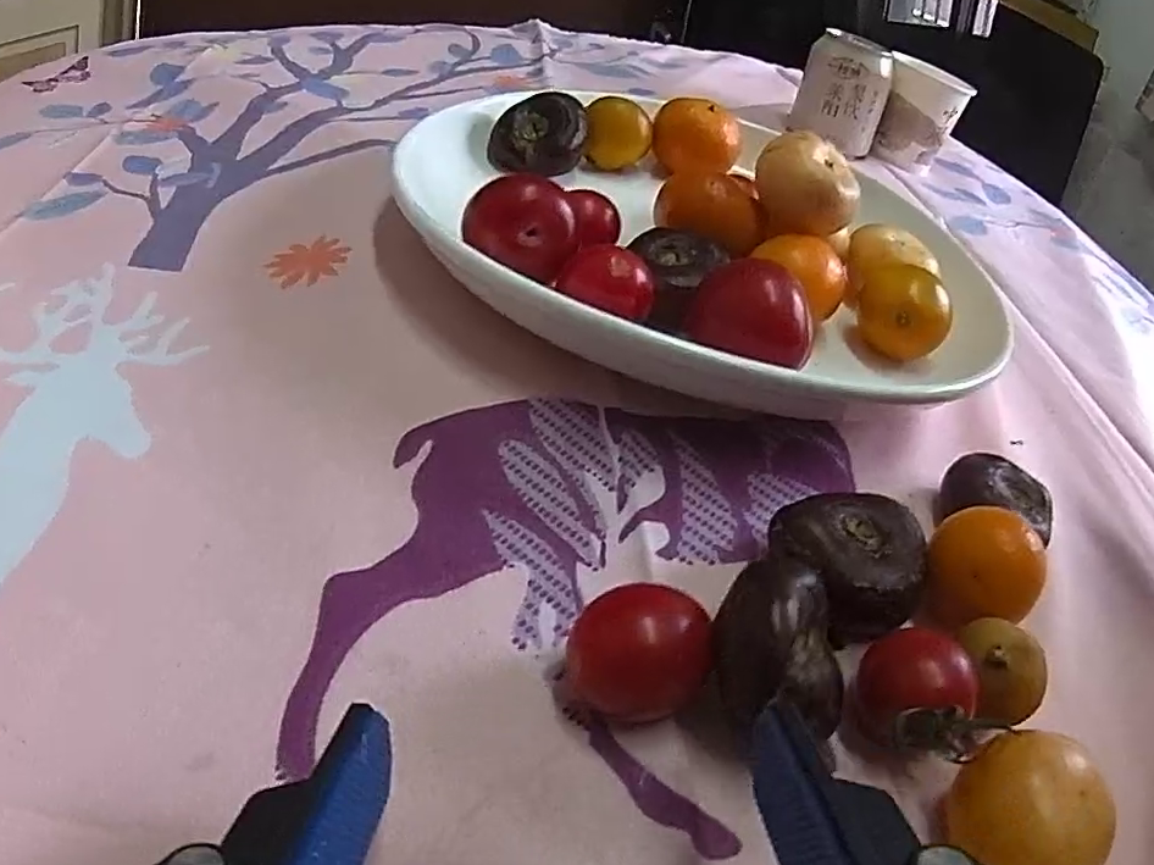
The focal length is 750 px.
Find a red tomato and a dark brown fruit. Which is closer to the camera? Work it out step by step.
Red tomato: pixel (639, 642), depth ~ 14.3 cm
Dark brown fruit: pixel (978, 482), depth ~ 20.9 cm
Depths: 14.3 < 20.9
Closer to the camera: red tomato
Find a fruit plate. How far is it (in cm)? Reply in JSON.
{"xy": [443, 167], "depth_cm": 27.8}
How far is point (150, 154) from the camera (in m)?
0.308
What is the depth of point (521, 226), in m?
0.217
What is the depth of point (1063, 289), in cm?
37.9
